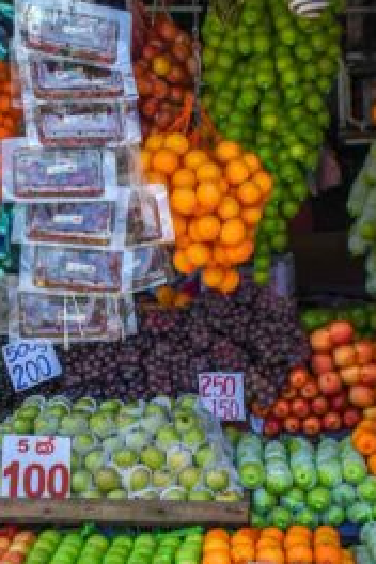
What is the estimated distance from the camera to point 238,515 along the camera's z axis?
330cm

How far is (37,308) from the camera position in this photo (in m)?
3.41

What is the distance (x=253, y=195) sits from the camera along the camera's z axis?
11.0 ft

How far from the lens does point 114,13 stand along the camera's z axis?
325 cm

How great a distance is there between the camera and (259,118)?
13.3 feet

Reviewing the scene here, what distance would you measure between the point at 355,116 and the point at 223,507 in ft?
12.1

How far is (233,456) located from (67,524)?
2.27 feet

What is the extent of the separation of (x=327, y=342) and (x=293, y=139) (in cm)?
85

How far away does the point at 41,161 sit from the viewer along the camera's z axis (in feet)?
10.6

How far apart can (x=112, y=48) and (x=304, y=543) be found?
5.72ft

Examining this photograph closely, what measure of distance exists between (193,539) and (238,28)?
2111 millimetres

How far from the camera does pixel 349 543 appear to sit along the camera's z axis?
140 inches

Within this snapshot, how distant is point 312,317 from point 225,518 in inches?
53.7

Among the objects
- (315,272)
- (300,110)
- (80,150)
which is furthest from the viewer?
(315,272)

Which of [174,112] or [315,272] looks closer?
[174,112]

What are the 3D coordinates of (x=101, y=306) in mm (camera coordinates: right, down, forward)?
(-300, 87, 3388)

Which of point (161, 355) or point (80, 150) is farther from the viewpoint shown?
point (161, 355)

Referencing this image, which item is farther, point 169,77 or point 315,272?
point 315,272

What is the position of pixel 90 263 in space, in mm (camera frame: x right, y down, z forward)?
(-324, -59, 3267)

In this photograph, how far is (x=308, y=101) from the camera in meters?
4.01

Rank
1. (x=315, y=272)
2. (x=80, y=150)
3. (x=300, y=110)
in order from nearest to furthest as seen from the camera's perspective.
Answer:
(x=80, y=150), (x=300, y=110), (x=315, y=272)

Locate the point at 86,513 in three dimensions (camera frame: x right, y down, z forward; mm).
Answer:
(-358, 820, 3396)

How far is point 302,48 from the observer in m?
3.98
